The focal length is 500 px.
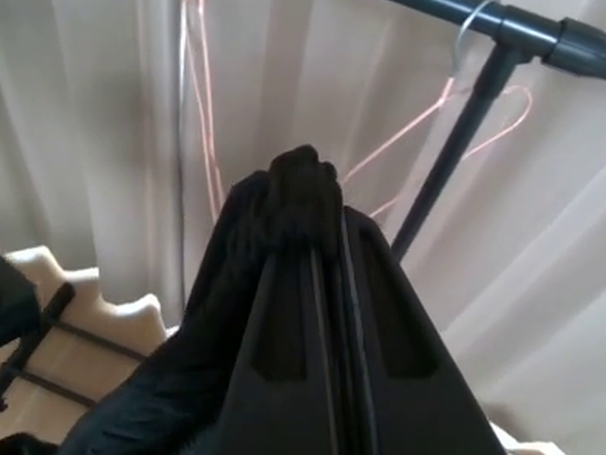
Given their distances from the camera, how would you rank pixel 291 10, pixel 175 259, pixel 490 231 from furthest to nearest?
pixel 175 259 > pixel 490 231 > pixel 291 10

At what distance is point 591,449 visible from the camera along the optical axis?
132.8 centimetres

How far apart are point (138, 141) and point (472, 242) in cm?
67.1

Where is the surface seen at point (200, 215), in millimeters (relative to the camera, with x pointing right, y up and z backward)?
(-218, 24, -1059)

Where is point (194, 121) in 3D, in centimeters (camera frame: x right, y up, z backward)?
(-18.8, 18.2, -86.2)

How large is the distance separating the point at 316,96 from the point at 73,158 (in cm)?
60.5

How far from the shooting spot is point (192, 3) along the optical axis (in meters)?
0.704

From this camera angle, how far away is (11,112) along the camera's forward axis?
1.025m

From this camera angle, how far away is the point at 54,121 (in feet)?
3.292

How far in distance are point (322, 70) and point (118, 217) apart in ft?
2.200

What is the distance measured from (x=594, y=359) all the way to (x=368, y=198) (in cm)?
60.4

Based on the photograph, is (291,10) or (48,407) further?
(48,407)

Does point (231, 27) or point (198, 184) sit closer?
point (231, 27)

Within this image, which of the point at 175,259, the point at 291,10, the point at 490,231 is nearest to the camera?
the point at 291,10

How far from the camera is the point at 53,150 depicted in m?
1.081

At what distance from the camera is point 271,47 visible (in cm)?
73.8

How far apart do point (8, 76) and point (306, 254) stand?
1.063 metres

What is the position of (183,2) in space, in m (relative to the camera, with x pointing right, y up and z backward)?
(-0.168, 0.315, -0.705)

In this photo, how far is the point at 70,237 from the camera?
1342 millimetres

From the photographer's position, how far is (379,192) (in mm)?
879

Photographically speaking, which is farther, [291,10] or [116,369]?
[116,369]

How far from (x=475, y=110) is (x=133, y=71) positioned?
2.080 feet

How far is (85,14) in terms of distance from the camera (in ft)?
2.568
